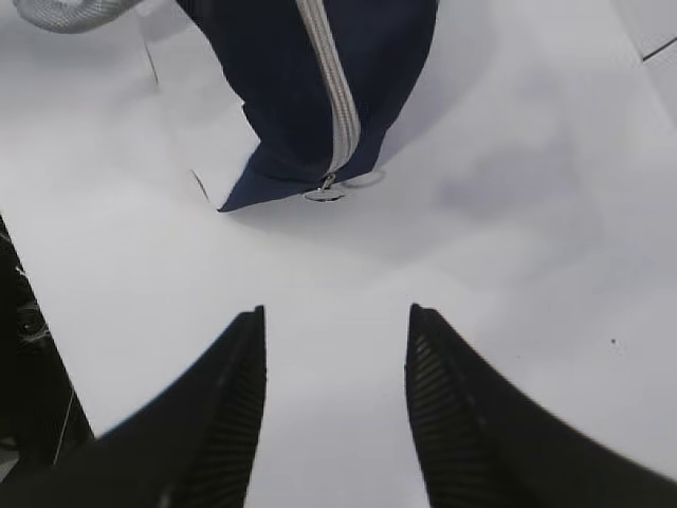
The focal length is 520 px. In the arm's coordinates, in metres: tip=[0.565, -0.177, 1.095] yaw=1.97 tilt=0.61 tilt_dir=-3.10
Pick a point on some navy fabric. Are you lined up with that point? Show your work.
Navy fabric: at (259, 39)
Spot straight below the gripper: (238, 320)
Error right in the image: about -0.008 m, after correcting for the viewing angle (in raw pixels, the point is right of the landing spot)
Error up in the image: about 0.123 m
Image right, in the arm's axes = (cos(yaw), sin(yaw)) = (cos(1.97), sin(1.97)) = (-0.389, 0.921)
Image up, in the arm's axes = (-sin(yaw), cos(yaw)) = (-0.921, -0.389)
Move = error right * image right + error up * image up = -0.008 * (-0.389, 0.921) + 0.123 * (-0.921, -0.389) = (-0.110, -0.055) m
Goal = tip + move = (0.565, -0.177) + (-0.110, -0.055) = (0.455, -0.232) m
Distance to move = sqrt((-0.110)^2 + (-0.055)^2) = 0.123 m
Lined up (within 0.02 m)? 0.123 >= 0.02, so no
